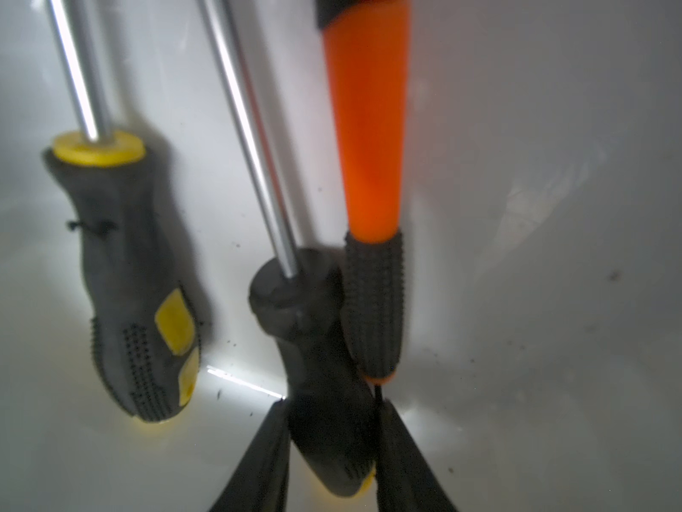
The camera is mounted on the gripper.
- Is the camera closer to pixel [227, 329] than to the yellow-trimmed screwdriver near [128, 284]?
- no
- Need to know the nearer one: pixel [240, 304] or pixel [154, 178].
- pixel [154, 178]
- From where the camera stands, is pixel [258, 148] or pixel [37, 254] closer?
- pixel [258, 148]
